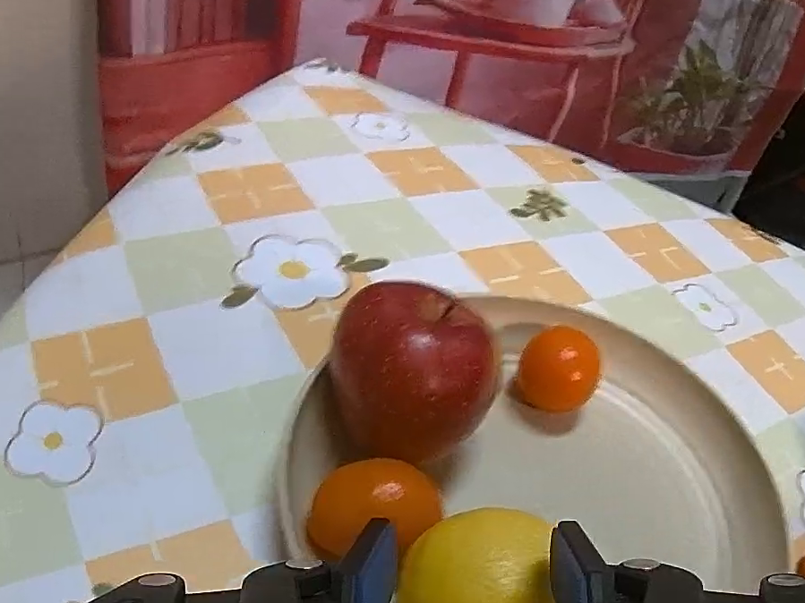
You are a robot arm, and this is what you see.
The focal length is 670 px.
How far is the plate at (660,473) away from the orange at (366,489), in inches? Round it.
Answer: ~5 in.
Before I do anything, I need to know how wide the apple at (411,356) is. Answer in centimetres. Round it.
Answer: ~6 cm.
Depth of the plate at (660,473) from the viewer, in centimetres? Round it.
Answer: ~28 cm.
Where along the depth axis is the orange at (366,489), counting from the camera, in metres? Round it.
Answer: ~0.20 m.
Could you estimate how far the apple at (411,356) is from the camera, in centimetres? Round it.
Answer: ~21 cm.
